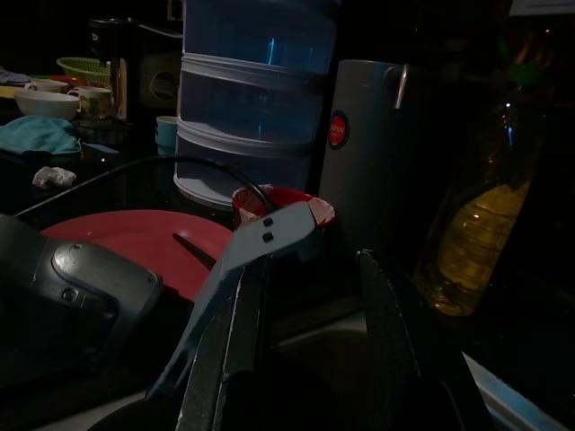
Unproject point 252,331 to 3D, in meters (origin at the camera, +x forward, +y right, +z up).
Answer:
(0.075, -0.007, -0.026)

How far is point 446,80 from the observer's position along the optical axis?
44.2 cm

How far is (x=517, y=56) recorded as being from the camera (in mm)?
350

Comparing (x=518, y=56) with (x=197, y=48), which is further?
(x=197, y=48)

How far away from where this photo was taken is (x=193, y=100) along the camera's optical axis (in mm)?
600

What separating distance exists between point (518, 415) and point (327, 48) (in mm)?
528

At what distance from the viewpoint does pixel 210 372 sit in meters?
0.068

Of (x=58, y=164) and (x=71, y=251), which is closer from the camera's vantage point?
(x=71, y=251)

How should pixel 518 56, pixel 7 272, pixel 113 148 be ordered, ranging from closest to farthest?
pixel 7 272 → pixel 518 56 → pixel 113 148

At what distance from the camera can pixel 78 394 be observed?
0.870 ft

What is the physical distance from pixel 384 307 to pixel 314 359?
0.345 meters

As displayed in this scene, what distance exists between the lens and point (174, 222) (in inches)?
19.03

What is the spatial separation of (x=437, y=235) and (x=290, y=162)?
0.261m

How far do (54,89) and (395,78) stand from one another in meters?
0.989

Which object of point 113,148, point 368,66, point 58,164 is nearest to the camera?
point 368,66

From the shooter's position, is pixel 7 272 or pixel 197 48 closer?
pixel 7 272

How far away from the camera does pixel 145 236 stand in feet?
1.484

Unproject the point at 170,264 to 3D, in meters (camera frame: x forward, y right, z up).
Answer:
(0.404, -0.133, -0.064)

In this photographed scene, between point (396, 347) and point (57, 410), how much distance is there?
0.934 ft

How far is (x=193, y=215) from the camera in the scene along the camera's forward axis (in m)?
0.499

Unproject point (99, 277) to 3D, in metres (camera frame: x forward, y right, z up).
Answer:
(0.188, -0.100, -0.037)

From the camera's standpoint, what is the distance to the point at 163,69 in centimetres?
84.6

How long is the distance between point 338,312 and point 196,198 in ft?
0.983
